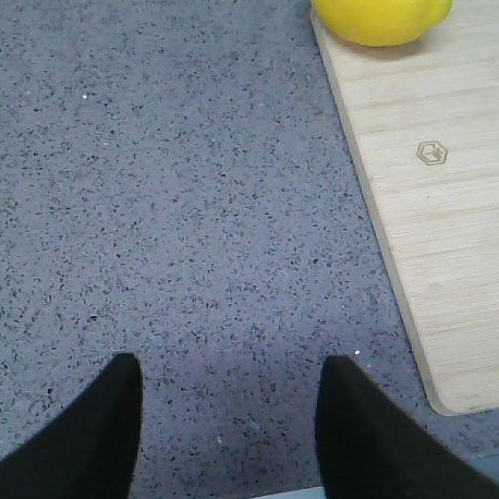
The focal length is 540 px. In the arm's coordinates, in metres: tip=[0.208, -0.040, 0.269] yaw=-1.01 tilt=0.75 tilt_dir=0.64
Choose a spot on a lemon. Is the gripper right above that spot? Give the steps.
Lemon: at (368, 22)
Spot straight below the gripper: (243, 431)
Gap right in the picture ~ 0.067 m
Gap up in the picture ~ 0.218 m
Picture right, in the arm's axes = (cos(yaw), sin(yaw)) = (cos(-1.01), sin(-1.01)) = (0.532, -0.847)
Picture up, in the arm's axes = (-sin(yaw), cos(yaw)) = (0.847, 0.532)
Move = gap right * picture right + gap up * picture up = 0.067 * (0.532, -0.847) + 0.218 * (0.847, 0.532) = (0.220, 0.059) m
Target = tip + move = (0.208, -0.040) + (0.220, 0.059) = (0.428, 0.019) m
Distance to move = sqrt(0.220**2 + 0.059**2) = 0.228 m
Lined up (within 0.02 m)? 0.228 >= 0.02, so no
